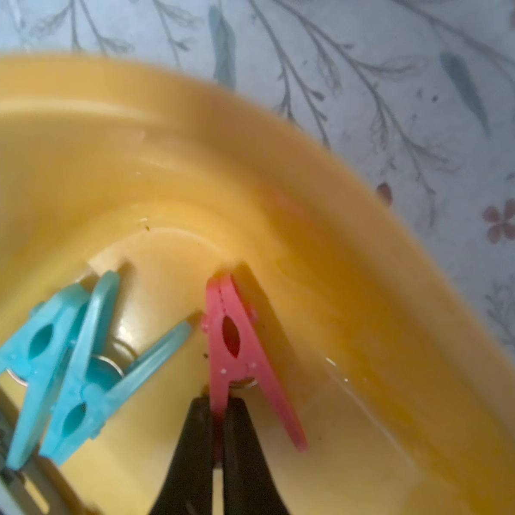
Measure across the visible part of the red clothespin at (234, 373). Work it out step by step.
Actual size ≈ 1.9 cm
Opposite edges: (210, 384), (267, 360)
Size in pixels = √((267 - 210)² + (384 - 360)²) = 62 px
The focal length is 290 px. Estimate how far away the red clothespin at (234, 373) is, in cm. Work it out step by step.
Depth = focal length · actual size / size in pixels = 290 · 1.9 / 62 = 8.9 cm
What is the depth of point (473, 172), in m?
0.096
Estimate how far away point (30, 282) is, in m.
0.091
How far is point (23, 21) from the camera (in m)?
0.089
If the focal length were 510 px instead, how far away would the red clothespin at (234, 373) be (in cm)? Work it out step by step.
Depth = focal length · actual size / size in pixels = 510 · 1.9 / 62 = 15.6 cm
